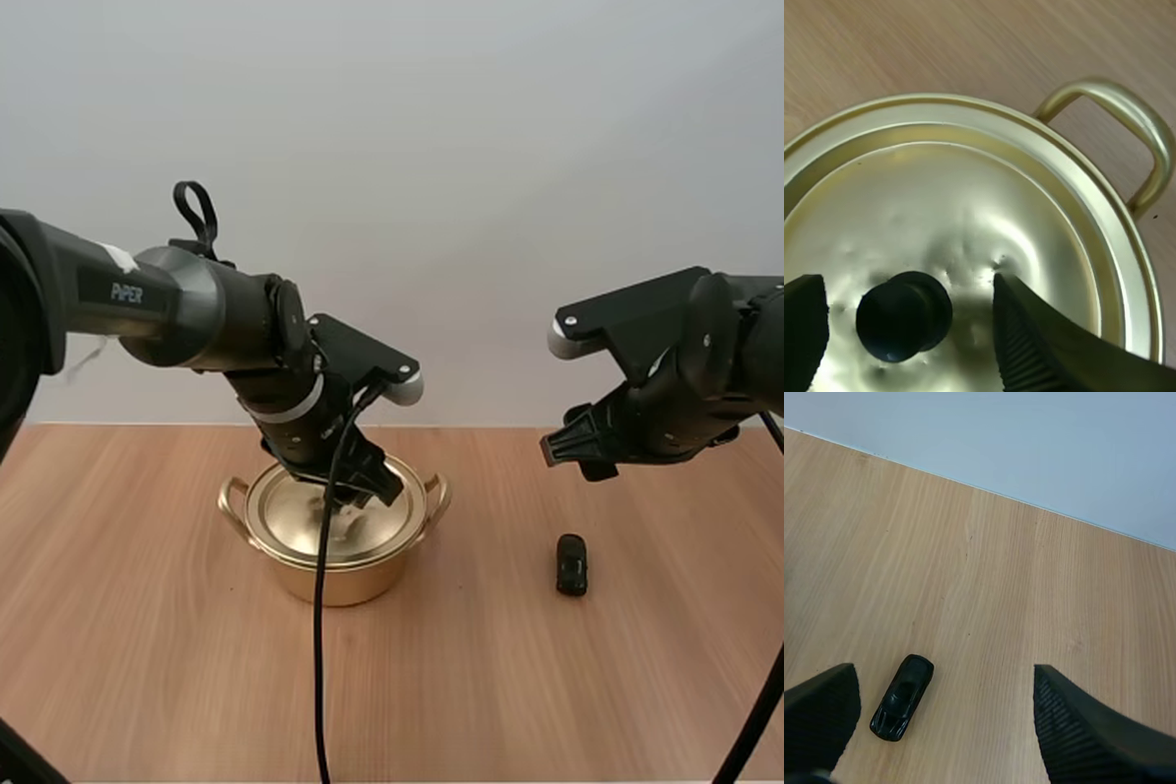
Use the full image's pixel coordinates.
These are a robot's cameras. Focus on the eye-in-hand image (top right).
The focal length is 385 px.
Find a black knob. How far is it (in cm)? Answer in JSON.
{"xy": [904, 313], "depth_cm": 11.6}
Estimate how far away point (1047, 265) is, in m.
0.143
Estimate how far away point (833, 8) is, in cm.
25.9
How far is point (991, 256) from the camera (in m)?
0.143
